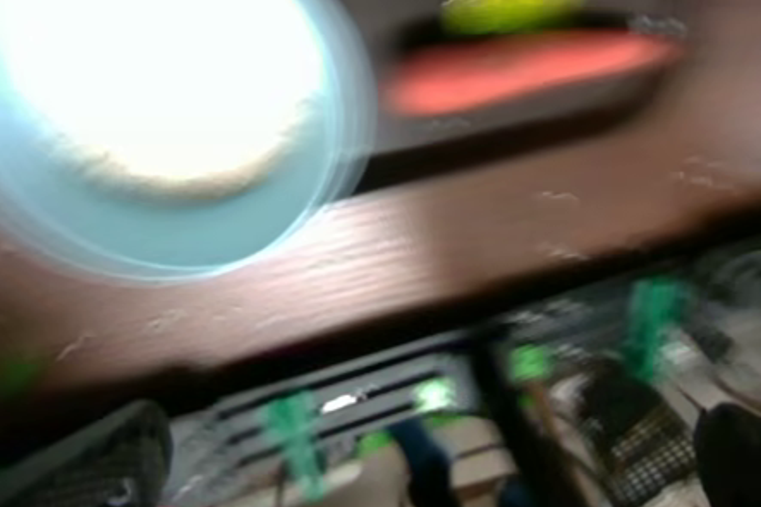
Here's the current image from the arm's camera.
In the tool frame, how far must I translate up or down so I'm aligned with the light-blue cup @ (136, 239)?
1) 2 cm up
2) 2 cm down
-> 2
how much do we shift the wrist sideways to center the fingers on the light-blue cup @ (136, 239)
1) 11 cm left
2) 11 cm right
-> 1
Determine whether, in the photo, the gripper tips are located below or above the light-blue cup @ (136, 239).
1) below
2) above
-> 1
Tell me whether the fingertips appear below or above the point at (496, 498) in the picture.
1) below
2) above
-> 2
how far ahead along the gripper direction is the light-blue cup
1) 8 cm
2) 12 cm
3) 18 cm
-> 2
